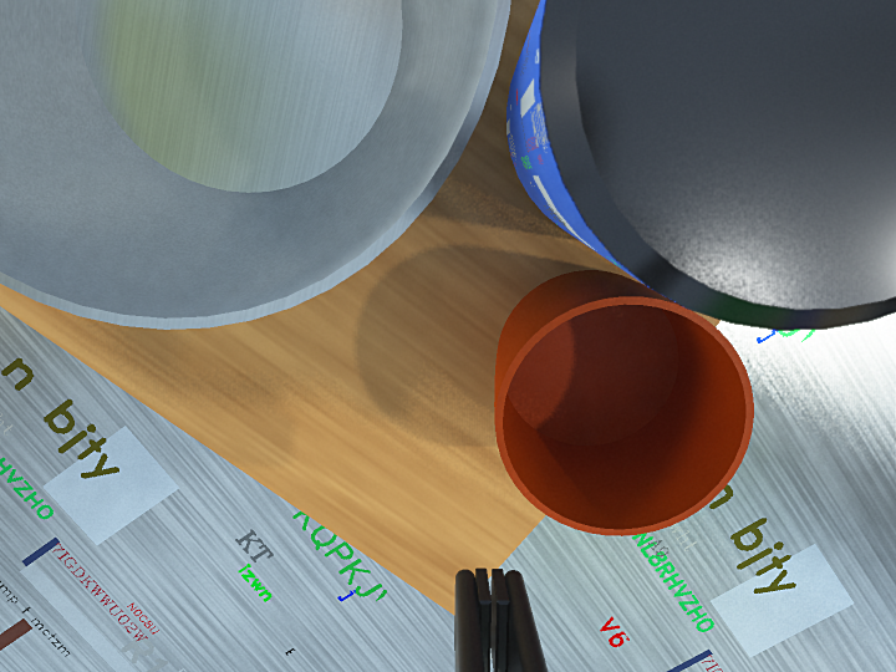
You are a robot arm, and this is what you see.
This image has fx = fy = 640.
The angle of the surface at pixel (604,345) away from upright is 90 degrees.
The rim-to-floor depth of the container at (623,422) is 1.8 inches.
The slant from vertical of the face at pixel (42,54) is 34 degrees.
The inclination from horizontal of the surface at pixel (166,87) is 0 degrees.
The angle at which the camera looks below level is 75 degrees.
